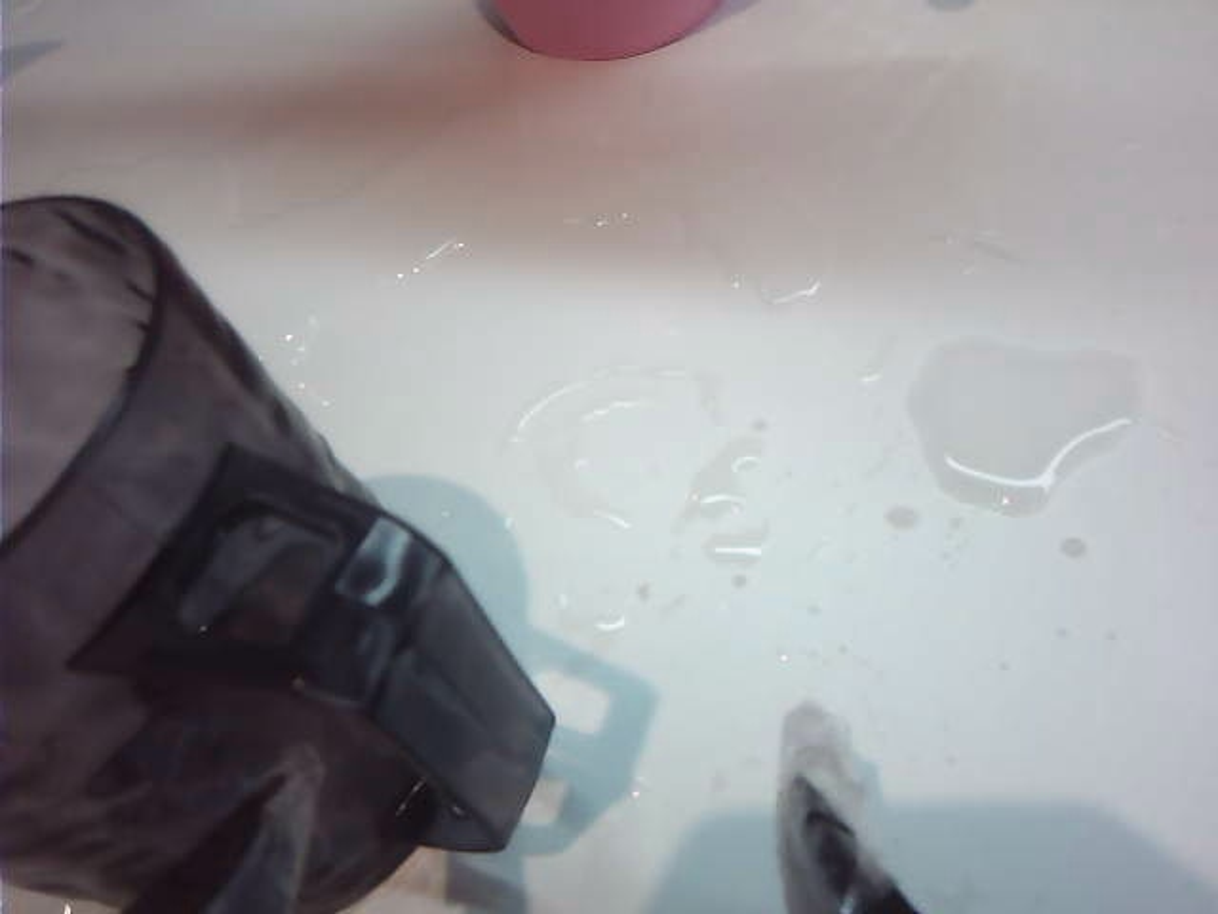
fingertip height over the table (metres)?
Approx. 0.057 metres

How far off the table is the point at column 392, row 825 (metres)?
Approx. 0.016 metres

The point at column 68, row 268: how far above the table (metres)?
Approx. 0.094 metres

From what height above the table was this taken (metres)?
Approx. 0.150 metres

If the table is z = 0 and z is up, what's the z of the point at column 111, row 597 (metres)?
Approx. 0.088 metres

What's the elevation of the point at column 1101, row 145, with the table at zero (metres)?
Approx. 0.000 metres

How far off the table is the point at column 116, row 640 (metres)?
Approx. 0.084 metres

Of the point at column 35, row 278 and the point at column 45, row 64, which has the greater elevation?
The point at column 35, row 278

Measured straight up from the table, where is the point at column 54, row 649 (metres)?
Approx. 0.088 metres

